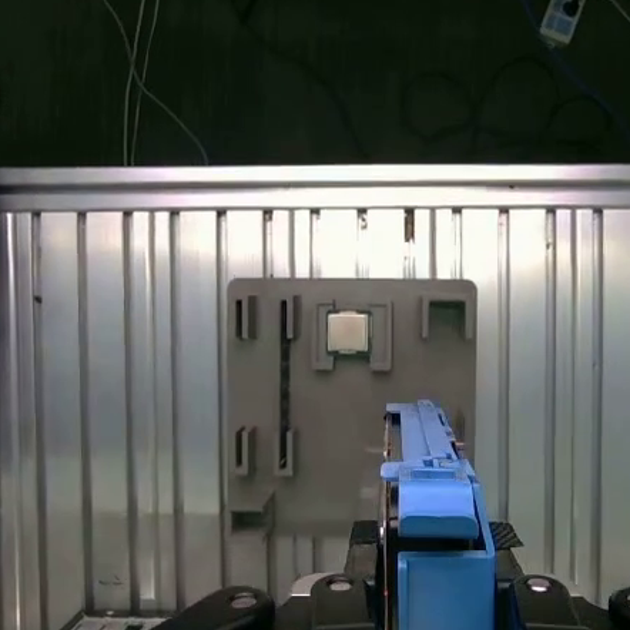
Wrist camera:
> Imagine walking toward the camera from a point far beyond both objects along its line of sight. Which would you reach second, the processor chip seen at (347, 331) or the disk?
The disk.
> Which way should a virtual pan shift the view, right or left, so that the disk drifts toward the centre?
Right.
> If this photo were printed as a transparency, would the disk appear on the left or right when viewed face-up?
Right.
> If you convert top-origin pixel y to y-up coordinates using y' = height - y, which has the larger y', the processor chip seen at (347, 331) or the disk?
The processor chip.
